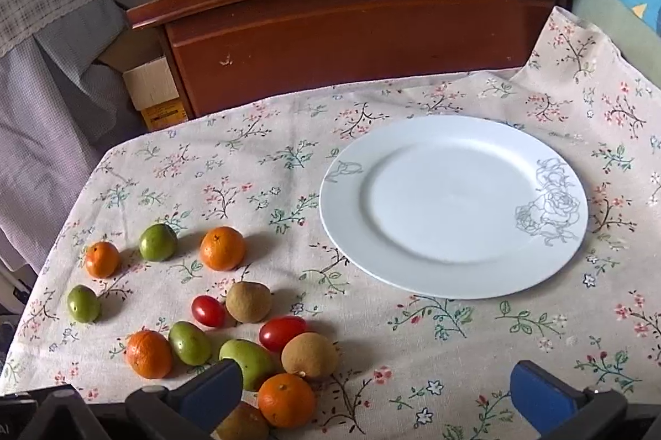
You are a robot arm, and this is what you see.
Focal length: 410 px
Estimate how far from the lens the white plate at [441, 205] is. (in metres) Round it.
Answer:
Estimated at 0.31 metres.
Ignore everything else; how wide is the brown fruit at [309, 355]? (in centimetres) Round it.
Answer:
Approximately 3 centimetres.
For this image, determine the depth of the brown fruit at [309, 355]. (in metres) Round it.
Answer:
That's 0.22 metres.
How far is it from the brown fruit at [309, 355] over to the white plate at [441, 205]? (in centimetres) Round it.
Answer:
It's about 16 centimetres.
